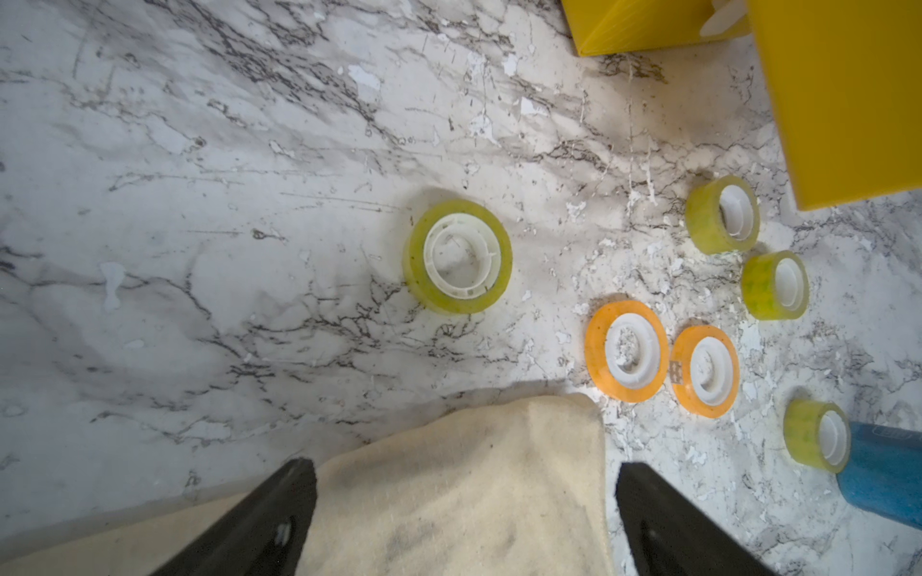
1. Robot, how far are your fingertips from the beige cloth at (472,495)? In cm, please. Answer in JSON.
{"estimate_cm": 5.9}
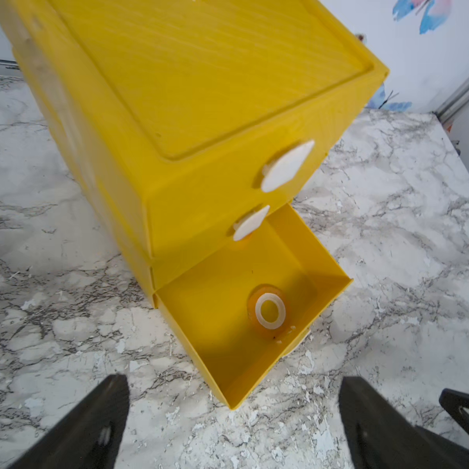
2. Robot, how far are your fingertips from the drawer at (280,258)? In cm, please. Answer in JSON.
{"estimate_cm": 26.3}
